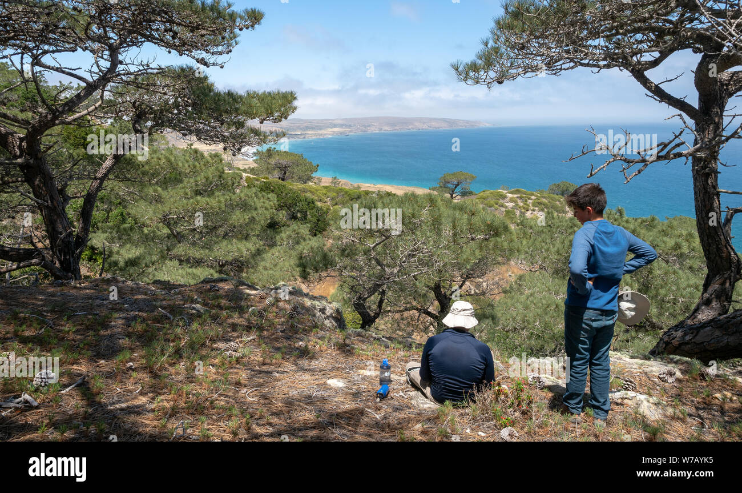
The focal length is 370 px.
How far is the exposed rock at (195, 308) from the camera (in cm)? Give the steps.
Endpoints: (186, 304), (208, 311)
True span ≈ 32.5 cm
Apparent span = √((208 − 186)² + (311 − 304)²) = 23 px
Distance = focal length × true span ÷ apparent span = 370 × 32.5 ÷ 23 = 522.8 cm
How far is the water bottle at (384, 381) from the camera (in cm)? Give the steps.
Endpoints: (386, 357), (382, 398)
True span ≈ 39.4 cm
Apparent span = √((386 − 382)² + (398 − 357)²) = 41 px
Distance = focal length × true span ÷ apparent span = 370 × 39.4 ÷ 41 = 355.6 cm
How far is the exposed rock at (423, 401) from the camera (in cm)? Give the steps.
Endpoints: (410, 392), (436, 409)
True span ≈ 27.2 cm
Apparent span = √((436 − 410)² + (409 − 392)²) = 31 px
Distance = focal length × true span ÷ apparent span = 370 × 27.2 ÷ 31 = 324.6 cm
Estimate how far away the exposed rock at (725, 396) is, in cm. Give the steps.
Endpoints: (712, 395), (737, 397)
True span ≈ 23.2 cm
Apparent span = √((737 − 712)² + (397 − 395)²) = 25 px
Distance = focal length × true span ÷ apparent span = 370 × 23.2 ÷ 25 = 343.4 cm
